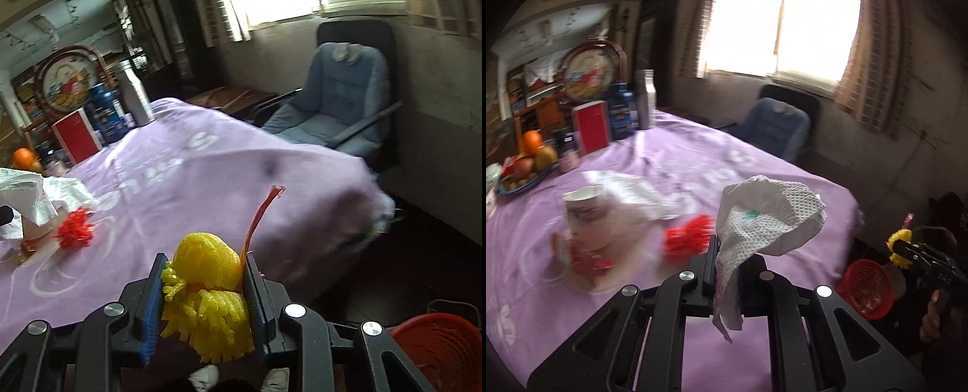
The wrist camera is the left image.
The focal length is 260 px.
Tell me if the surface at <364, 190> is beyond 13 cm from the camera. yes
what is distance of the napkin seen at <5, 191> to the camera 17.2 cm
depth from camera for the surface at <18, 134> 261.2 cm
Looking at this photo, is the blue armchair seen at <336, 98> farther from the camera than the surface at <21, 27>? no
